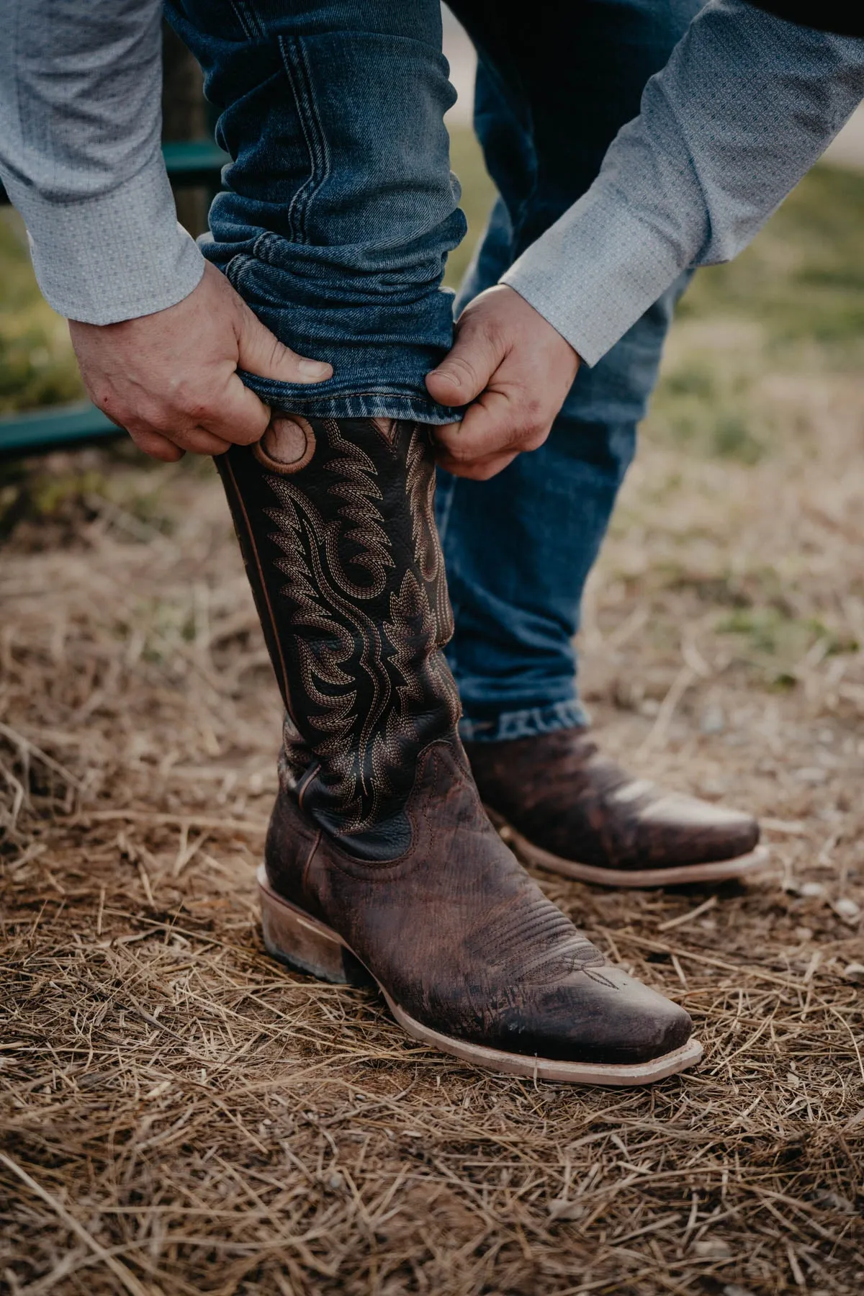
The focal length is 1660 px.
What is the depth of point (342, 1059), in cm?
91.8
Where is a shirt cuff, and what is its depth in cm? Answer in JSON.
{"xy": [110, 250], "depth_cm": 83.0}
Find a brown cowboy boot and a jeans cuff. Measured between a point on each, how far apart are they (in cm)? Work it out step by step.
Brown cowboy boot: pixel (406, 777), depth ≈ 96.0 cm
Jeans cuff: pixel (351, 402), depth ≈ 88.6 cm
Difference across the image ≈ 20.8 cm
Depth difference = 96.0 − 88.6 = 7.4 cm
Distance = √(difference across the image² + depth difference²) = √(20.8² + 7.4²) = 22.1 cm
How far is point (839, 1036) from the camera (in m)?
0.96
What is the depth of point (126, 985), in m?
0.95
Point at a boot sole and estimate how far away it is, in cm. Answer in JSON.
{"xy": [348, 970], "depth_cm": 99.3}
